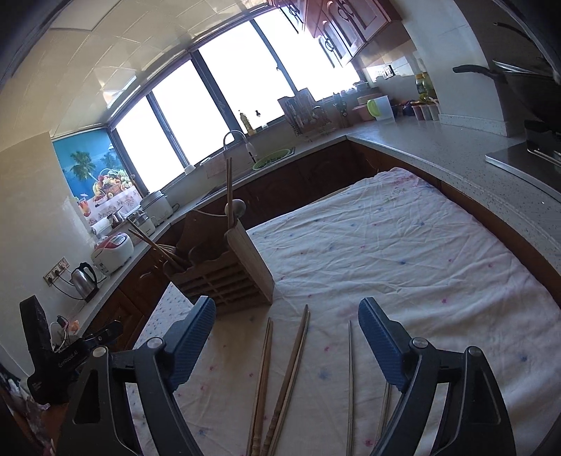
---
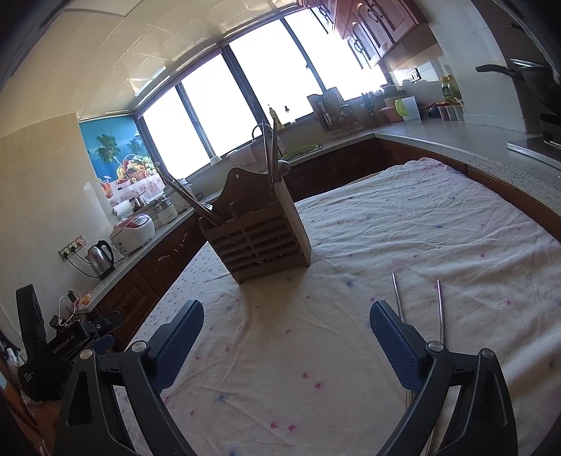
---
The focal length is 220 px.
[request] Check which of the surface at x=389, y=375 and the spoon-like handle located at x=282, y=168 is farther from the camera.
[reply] the spoon-like handle located at x=282, y=168
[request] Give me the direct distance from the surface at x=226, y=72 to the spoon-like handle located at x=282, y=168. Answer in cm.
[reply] 216.7 centimeters
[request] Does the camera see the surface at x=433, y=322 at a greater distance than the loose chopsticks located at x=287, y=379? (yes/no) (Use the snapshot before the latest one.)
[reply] no
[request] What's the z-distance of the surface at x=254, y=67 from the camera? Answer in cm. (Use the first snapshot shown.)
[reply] 153.4 centimeters
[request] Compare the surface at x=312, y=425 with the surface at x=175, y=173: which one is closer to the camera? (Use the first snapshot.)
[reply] the surface at x=312, y=425
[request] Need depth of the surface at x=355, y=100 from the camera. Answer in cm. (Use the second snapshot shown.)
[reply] 138.7 centimeters
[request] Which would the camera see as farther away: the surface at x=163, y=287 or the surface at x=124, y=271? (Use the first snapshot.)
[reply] the surface at x=163, y=287
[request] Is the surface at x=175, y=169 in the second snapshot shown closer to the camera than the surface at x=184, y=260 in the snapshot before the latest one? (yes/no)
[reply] no
